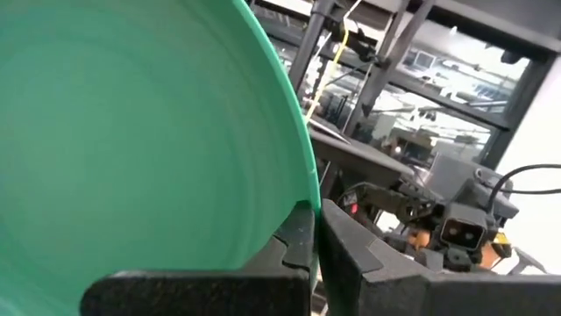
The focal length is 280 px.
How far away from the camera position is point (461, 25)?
2.963 metres

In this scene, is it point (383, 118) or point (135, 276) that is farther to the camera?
point (383, 118)

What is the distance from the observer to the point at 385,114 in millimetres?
3372

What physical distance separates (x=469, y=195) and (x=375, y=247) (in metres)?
0.436

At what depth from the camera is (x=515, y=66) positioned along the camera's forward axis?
2976mm

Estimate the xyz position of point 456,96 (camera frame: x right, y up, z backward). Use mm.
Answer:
(1944, 723, -3149)

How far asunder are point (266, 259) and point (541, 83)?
3760mm

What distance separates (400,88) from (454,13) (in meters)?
0.873

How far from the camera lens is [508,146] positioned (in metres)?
2.854

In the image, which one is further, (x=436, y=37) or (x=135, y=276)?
(x=436, y=37)

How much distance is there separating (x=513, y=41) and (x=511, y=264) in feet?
11.164

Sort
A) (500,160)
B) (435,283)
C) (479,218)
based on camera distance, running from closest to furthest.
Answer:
(435,283) < (479,218) < (500,160)

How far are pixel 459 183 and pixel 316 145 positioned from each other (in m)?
1.094

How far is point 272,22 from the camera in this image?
318.1cm

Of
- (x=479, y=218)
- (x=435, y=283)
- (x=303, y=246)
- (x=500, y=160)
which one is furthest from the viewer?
(x=500, y=160)

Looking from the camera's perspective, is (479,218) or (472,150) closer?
(479,218)

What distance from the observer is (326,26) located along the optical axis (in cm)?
87.4

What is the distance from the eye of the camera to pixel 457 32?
10.030 feet

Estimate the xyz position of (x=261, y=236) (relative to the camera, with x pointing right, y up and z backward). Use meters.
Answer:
(-0.010, -0.036, -0.134)

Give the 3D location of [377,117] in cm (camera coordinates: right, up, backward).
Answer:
(113.6, 52.2, -339.9)

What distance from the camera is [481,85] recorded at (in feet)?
10.071

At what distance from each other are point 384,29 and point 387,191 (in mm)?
2876

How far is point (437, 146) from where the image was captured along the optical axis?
326.1 cm
